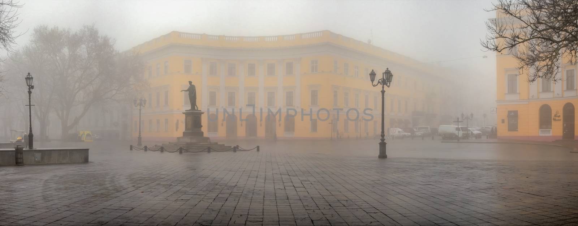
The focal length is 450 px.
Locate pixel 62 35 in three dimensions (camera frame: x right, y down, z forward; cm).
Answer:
(-2326, -797, 4600)

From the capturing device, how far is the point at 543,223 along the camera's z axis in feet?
19.3

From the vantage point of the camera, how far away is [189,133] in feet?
90.5

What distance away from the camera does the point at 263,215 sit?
6438 mm

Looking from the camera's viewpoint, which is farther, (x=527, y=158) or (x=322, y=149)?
(x=322, y=149)

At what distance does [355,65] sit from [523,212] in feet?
175

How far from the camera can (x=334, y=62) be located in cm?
5550

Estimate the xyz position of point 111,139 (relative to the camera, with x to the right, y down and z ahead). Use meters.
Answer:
(-25.92, 3.89, 65.31)

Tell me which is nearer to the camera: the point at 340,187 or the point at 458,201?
the point at 458,201

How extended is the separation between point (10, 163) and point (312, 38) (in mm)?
43038

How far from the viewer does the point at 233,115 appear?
56.7m

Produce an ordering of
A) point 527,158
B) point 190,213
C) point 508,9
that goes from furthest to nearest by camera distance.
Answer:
point 527,158, point 508,9, point 190,213

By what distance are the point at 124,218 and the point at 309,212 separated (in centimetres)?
264

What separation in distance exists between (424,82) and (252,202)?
7563 centimetres

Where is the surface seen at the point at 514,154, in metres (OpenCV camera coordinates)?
(11.66, 2.12, 23.12)

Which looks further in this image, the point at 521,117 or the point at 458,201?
the point at 521,117

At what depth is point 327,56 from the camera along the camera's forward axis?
54.7 meters

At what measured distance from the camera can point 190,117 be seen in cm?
2770

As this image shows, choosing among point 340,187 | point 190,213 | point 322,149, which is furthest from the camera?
point 322,149

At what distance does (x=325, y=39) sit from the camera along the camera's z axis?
5434 cm

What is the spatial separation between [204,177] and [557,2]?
12.1 meters

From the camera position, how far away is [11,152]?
51.2 ft

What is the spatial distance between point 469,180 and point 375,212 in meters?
4.94
